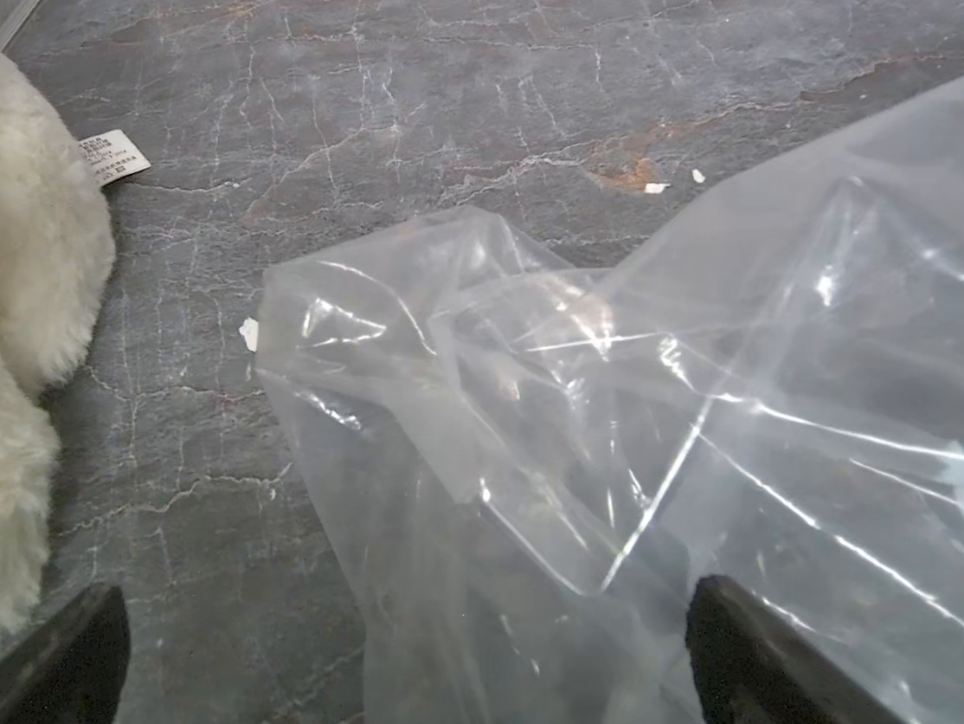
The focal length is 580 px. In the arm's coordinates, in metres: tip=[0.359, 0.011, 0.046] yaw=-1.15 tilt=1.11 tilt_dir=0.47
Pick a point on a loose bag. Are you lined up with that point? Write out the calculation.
Loose bag: pixel (838, 382)
Spot straight below the gripper: (423, 651)
Gap right in the image ≈ 0.104 m
Gap up in the image ≈ 0.053 m
Image right, in the arm's axes = (cos(yaw), sin(yaw)) = (cos(-1.15), sin(-1.15)) = (0.408, -0.913)
Image up, in the arm's axes = (-sin(yaw), cos(yaw)) = (0.913, 0.408)
Move = gap right * image right + gap up * image up = 0.104 * (0.408, -0.913) + 0.053 * (0.913, 0.408) = (0.091, -0.073) m
Goal = tip + move = (0.359, 0.011) + (0.091, -0.073) = (0.450, -0.062) m
Length of the move = sqrt(0.091^2 + (-0.073)^2) = 0.117 m
Lined up (within 0.02 m)? 0.117 >= 0.02, so no
